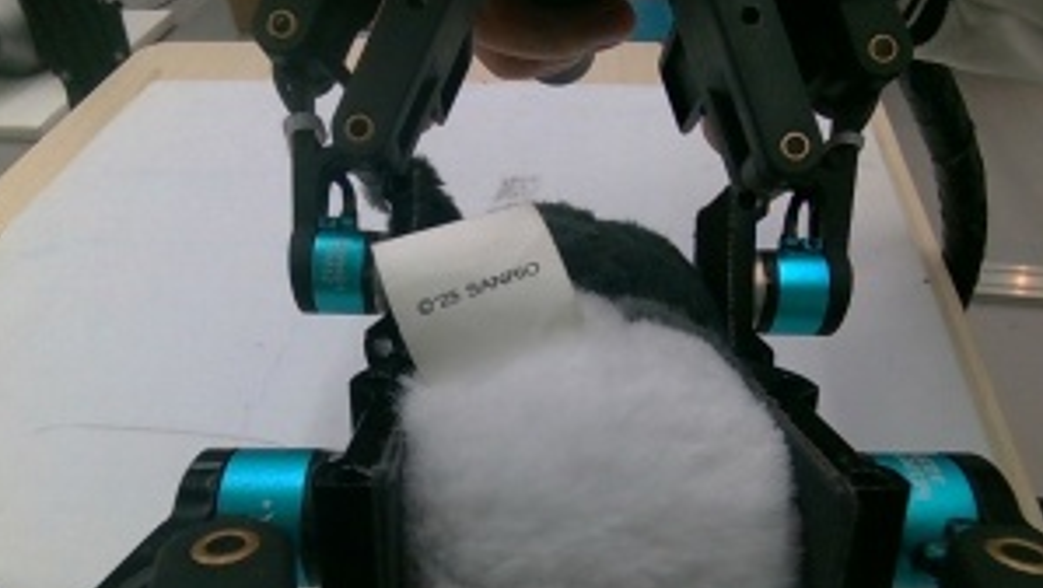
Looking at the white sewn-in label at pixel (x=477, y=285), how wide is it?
About 2.0cm across.
